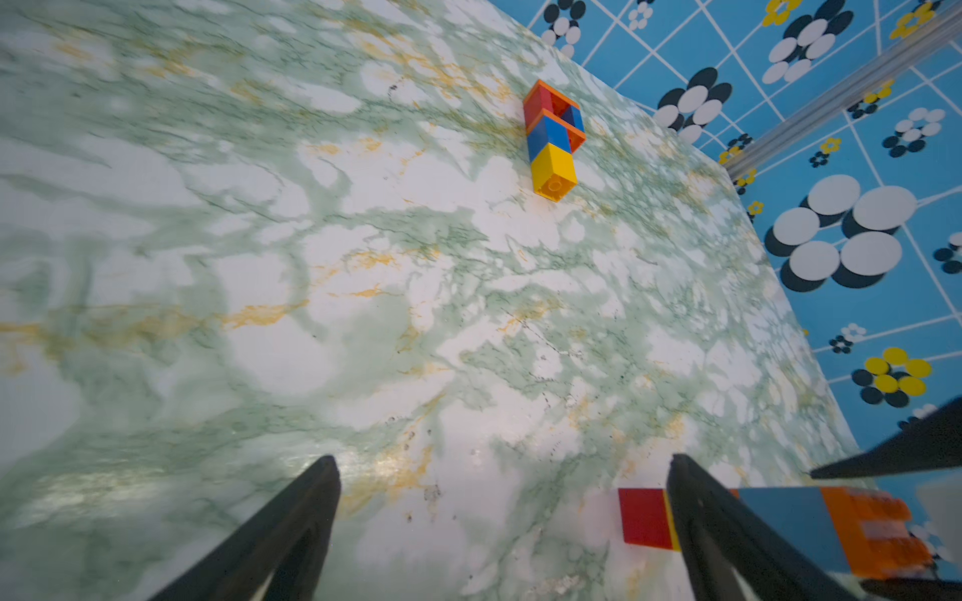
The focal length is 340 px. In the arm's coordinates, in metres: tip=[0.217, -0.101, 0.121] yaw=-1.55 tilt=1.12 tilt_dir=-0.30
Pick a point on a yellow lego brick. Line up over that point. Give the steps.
Yellow lego brick: at (552, 166)
Spot straight below the gripper: (379, 487)
Error right in the picture ~ 0.111 m
Error up in the picture ~ 0.261 m
Picture right, in the arm's axes = (cos(yaw), sin(yaw)) = (cos(-1.55), sin(-1.55)) = (0.021, -1.000)
Picture up, in the arm's axes = (-sin(yaw), cos(yaw)) = (1.000, 0.021)
Move = error right * picture right + error up * picture up = 0.111 * (0.021, -1.000) + 0.261 * (1.000, 0.021) = (0.263, -0.106) m
Goal = tip + move = (0.217, -0.101) + (0.263, -0.106) = (0.480, -0.207) m
Length of the move = sqrt(0.263**2 + (-0.106)**2) = 0.284 m
Lined up before the move (within 0.02 m)? 0.284 >= 0.02, so no
